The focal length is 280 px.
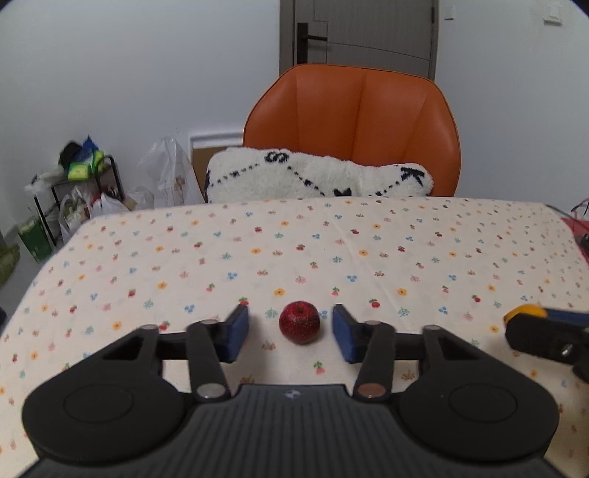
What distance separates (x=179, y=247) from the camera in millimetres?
227

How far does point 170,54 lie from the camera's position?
1038mm

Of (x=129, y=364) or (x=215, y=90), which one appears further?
(x=215, y=90)

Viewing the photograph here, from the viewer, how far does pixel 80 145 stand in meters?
1.139

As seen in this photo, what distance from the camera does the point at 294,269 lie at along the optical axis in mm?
205

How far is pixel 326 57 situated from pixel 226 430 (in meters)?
1.484

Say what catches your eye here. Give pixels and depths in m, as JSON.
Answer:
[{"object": "table", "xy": [368, 250], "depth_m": 0.224}, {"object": "white fuzzy cushion", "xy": [316, 180], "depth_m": 0.514}]

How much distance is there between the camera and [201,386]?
0.201 feet

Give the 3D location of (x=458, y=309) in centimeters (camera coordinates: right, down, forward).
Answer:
(12.1, 4.6, 16.9)

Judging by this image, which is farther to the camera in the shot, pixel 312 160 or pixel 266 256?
pixel 312 160

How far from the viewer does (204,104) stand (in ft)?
4.058

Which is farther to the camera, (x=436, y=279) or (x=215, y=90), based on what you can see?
(x=215, y=90)

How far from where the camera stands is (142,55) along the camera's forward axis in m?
1.008

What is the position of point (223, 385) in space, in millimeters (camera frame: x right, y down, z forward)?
(-18, 36, 63)

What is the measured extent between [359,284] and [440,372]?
13.2 centimetres

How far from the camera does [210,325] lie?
0.359ft

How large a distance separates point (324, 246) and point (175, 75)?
1392mm

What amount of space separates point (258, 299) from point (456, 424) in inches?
5.93
